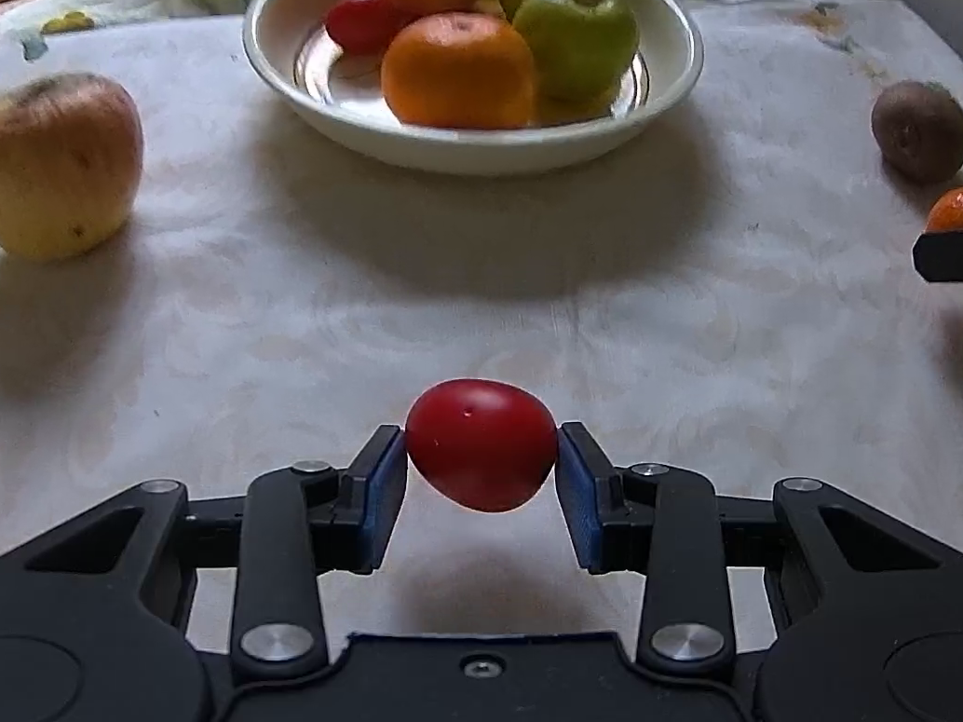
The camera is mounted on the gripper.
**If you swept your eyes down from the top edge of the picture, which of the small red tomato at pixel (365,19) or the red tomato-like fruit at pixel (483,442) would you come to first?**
the small red tomato

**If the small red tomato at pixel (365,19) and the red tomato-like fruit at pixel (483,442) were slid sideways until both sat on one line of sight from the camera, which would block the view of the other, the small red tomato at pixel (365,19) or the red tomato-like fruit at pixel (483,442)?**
the red tomato-like fruit

